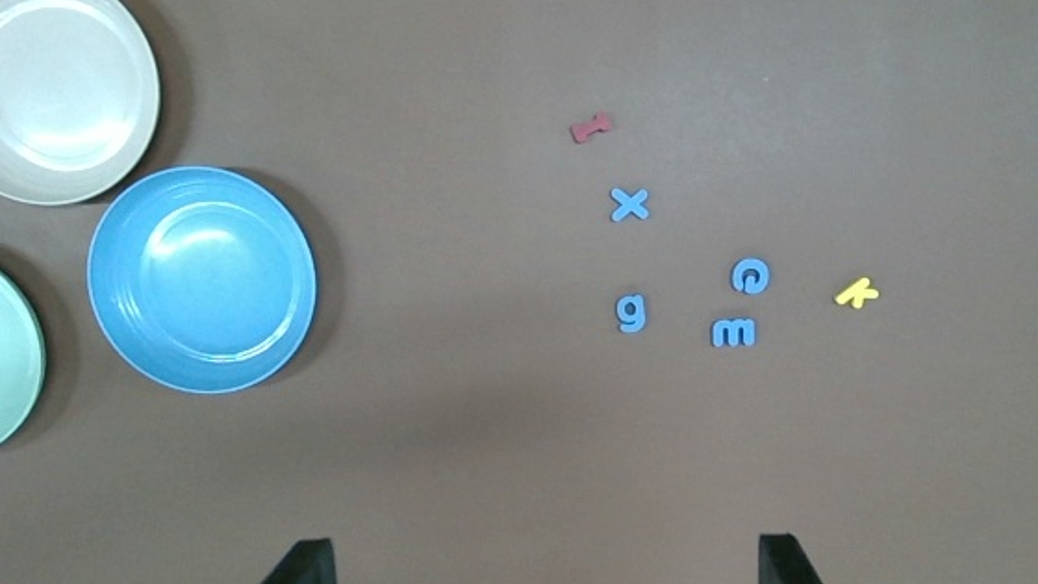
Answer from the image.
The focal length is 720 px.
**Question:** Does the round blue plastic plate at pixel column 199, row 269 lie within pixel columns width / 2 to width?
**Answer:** no

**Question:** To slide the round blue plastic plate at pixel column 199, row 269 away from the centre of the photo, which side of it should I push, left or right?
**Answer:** right

